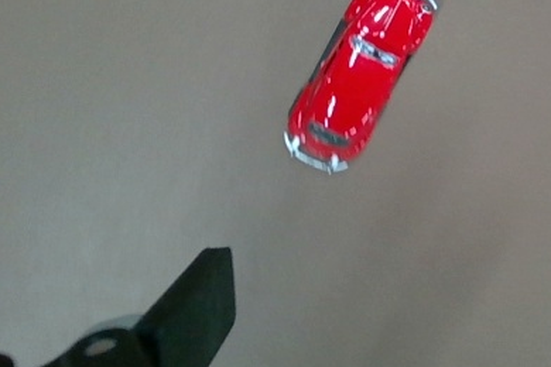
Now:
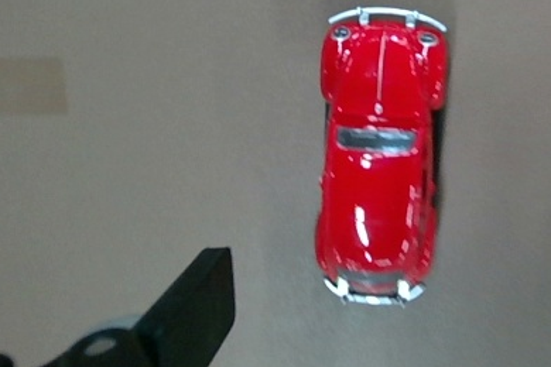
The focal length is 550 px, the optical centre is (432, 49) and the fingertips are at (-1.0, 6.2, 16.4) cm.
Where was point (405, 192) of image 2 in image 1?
[370, 96]
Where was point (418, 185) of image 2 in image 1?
[385, 91]
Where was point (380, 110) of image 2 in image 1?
[382, 36]
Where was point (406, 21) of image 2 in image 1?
out of view
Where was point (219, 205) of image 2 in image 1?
[233, 56]
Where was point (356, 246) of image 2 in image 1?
[322, 113]
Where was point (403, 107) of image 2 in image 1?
[396, 41]
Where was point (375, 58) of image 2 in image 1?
[390, 6]
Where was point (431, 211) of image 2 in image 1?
[381, 113]
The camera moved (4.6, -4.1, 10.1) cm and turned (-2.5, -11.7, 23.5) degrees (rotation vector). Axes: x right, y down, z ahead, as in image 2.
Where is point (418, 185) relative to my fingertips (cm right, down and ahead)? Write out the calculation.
Same point in image 1: (385, 91)
Lens distortion: small
With the camera's turn undone = (385, 91) rotated by (2.5, 11.7, -23.5) degrees = (511, 60)
Shift in y = 60 - 185 = -125 px
Pixels from centre = 60 - 49 = 11 px
Depth = (focal length * move down - pixels from centre * move ahead) / shift = (550 * (-4.1) - 11 * 10.1) / (-125) = (-2255 - 111.1) / (-125) = -2366.1 / (-125) = 18.9 cm
Right of the camera = (x - centre x) * depth / focal length = (418 - 432) * 18.9 / 550 = -0.5 cm
Down from the camera = (y - centre y) * depth / focal length = (185 - 49) * 18.9 / 550 = 4.7 cm
Offset = (right, down, depth) - fingertips = (-0.5, 4.7, 18.9) - (-1.0, 6.2, 16.4) = (0.5, -1.5, 2.5) cm
Is that point where the fingertips would close? no
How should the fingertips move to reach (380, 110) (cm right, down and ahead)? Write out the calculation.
Same point in image 1: (382, 36)
Lens distortion: small
With the camera's turn undone = (382, 36) rotated by (2.5, 11.7, -23.5) degrees = (486, 11)
Shift in x = 486 - 380 = 106 px
Pixels from centre = 486 - 432 = 54 px
Depth = (focal length * move right - pixels from centre * move ahead) / shift = (550 * 4.6 - 54 * 10.1) / 106 = (2530 - 545.4) / 106 = 1984.6 / 106 = 18.7 cm
Right of the camera = (x - centre x) * depth / focal length = (380 - 432) * 18.7 / 550 = -1.8 cm
Down from the camera = (y - centre y) * depth / focal length = (110 - 49) * 18.7 / 550 = 2.1 cm
Offset = (right, down, depth) - fingertips = (-1.8, 2.1, 18.7) - (-1.0, 6.2, 16.4) = (-0.8, -4.1, 2.3) cm
Is that point where the fingertips would close? no
